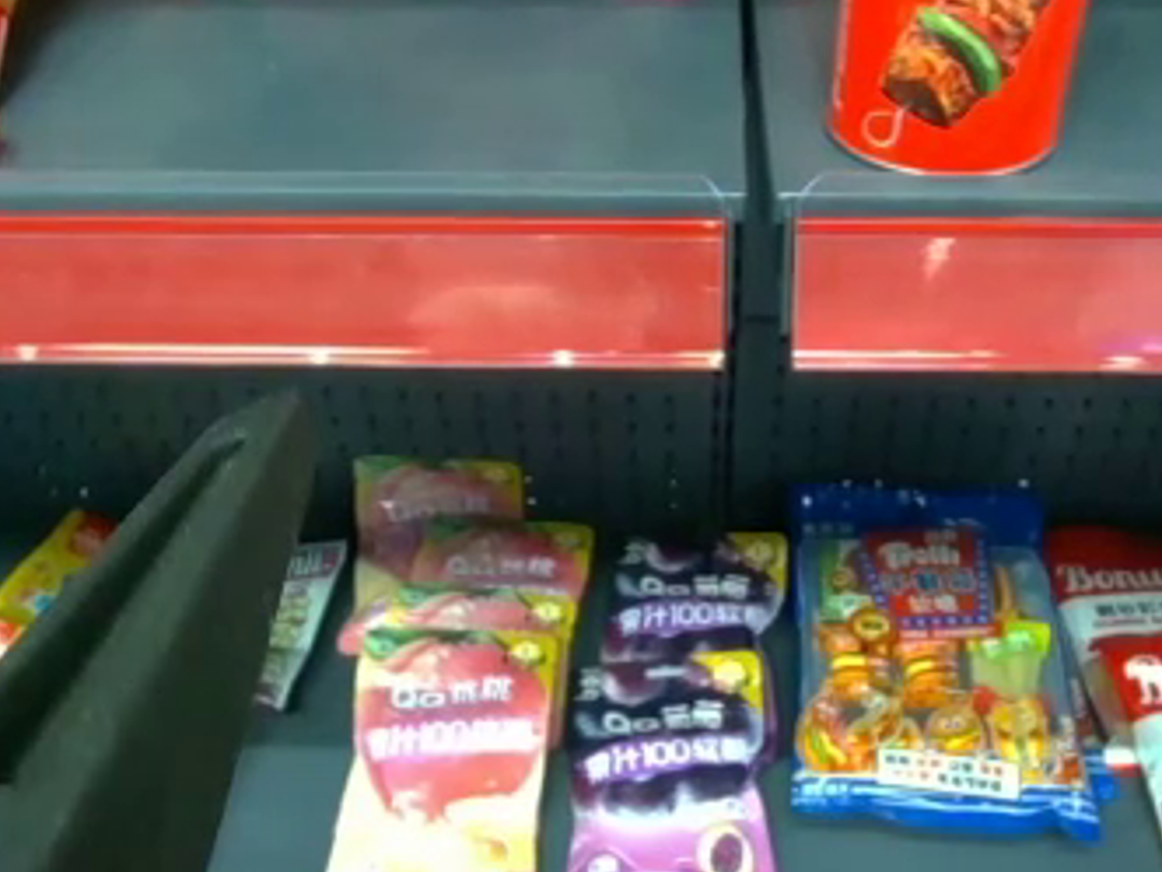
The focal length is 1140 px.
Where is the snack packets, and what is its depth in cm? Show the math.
Position in the image: (680, 747)
Edges: (573, 789), (755, 781)
Span in pixels = sqrt((755 - 573)^2 + (789 - 781)^2) = 182 px
Actual span ≈ 9.9 cm
Depth = focal length * actual span / span in pixels = 1140 * 9.9 / 182 = 62.0 cm
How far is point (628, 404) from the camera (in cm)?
72.0
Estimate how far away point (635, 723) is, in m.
0.649
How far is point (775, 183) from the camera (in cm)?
30.6
